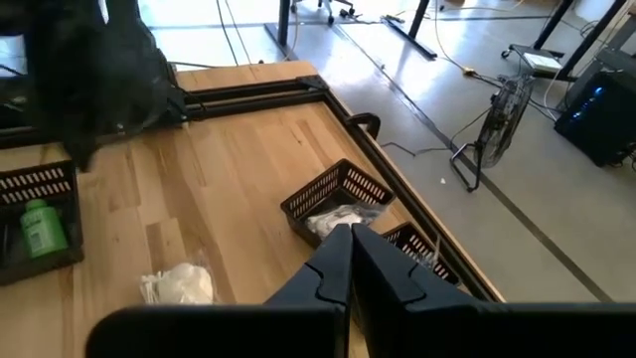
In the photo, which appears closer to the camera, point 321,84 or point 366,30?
point 321,84

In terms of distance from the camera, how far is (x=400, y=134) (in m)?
2.129

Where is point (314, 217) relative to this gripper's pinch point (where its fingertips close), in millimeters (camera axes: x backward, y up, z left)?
(-389, -40, 26)

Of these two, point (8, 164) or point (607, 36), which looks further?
point (607, 36)

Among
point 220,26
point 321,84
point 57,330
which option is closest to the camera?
point 57,330

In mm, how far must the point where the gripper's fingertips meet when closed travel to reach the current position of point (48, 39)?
317

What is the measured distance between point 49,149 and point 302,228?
445 mm

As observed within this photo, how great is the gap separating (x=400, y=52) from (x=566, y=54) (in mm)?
1932

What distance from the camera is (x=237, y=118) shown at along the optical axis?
0.657m

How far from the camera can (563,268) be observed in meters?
1.602

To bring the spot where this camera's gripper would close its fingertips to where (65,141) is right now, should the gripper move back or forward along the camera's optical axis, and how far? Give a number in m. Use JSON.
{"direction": "forward", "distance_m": 0.196}

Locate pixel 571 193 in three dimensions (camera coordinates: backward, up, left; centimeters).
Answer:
(-201.0, -9.0, -156.1)

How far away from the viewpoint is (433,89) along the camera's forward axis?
2.614 m

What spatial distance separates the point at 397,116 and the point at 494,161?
2.301 feet

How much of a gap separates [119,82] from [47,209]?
26.8 centimetres

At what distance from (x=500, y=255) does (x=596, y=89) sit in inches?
60.90

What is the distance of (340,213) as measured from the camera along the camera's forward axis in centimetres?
48.8

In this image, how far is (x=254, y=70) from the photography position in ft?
2.550

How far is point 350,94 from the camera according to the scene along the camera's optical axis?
7.762ft

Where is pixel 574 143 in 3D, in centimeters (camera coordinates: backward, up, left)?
(-239.2, 26.6, -188.0)

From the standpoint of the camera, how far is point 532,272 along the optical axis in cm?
155.6

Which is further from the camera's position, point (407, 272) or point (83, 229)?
point (83, 229)

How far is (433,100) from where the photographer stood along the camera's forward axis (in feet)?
8.180

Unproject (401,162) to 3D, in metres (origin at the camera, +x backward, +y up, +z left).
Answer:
(-1.944, 0.100, -0.468)

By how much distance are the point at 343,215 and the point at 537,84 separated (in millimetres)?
3352

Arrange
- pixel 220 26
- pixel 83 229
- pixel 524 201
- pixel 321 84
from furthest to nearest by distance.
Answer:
pixel 220 26, pixel 524 201, pixel 321 84, pixel 83 229

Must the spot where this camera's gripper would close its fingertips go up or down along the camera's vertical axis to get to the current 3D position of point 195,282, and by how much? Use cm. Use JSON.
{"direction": "down", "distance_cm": 10.9}
